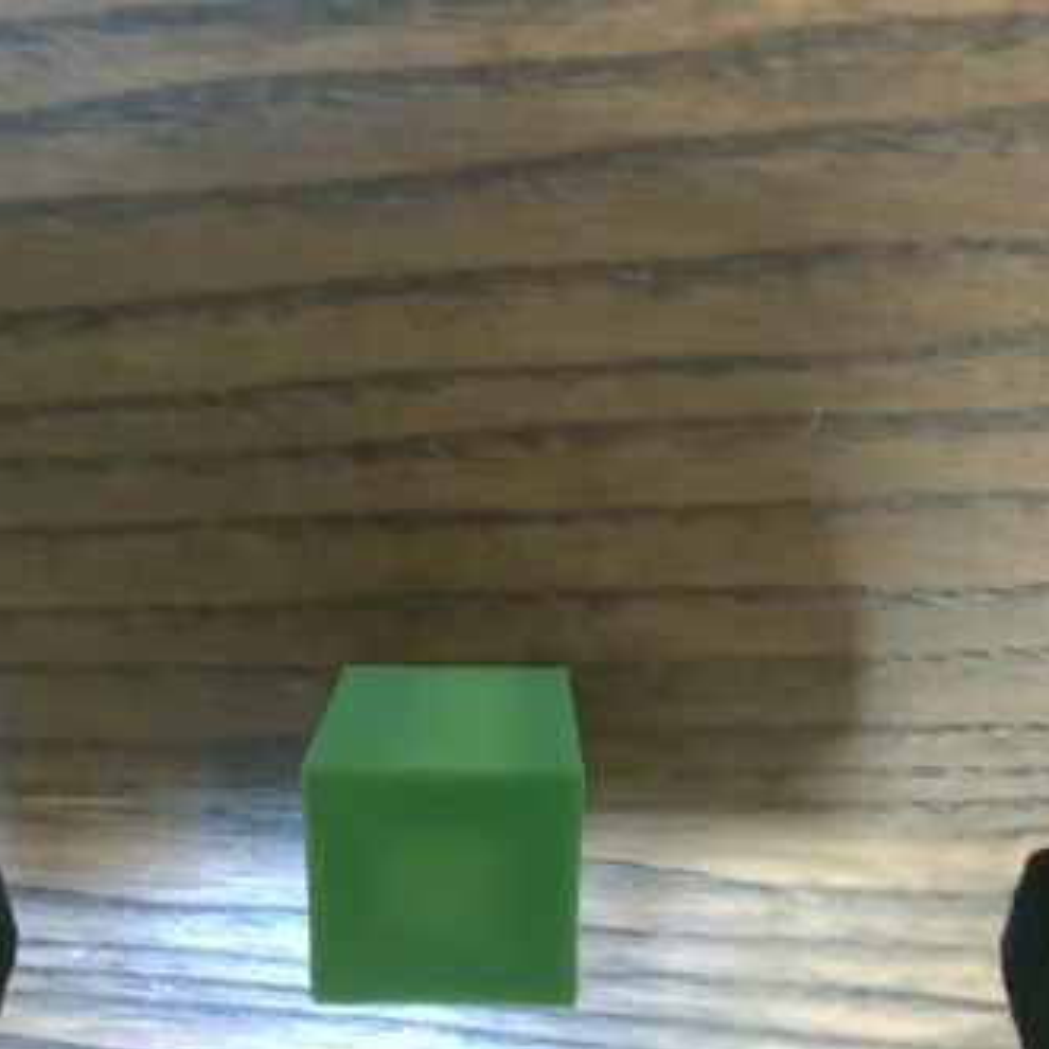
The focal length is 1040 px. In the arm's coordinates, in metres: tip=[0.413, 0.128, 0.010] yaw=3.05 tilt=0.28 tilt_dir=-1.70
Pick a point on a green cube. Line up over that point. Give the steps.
Green cube: at (446, 758)
Spot straight below the gripper: (504, 903)
Offset right in the picture ≈ -0.005 m
Offset up in the picture ≈ 0.014 m
Picture right, in the arm's axes = (cos(yaw), sin(yaw)) = (cos(3.05), sin(3.05)) = (-0.996, 0.091)
Picture up, in the arm's axes = (-sin(yaw), cos(yaw)) = (-0.091, -0.996)
Move = offset right × picture right + offset up × picture up = -0.005 × (-0.996, 0.091) + 0.014 × (-0.091, -0.996) = (0.004, -0.014) m
Goal = tip + move = (0.413, 0.128) + (0.004, -0.014) = (0.417, 0.114) m
Length of the move = √(0.004² + (-0.014)²) = 0.015 m
Lined up already (within 0.02 m)? 0.015 < 0.02, so yes
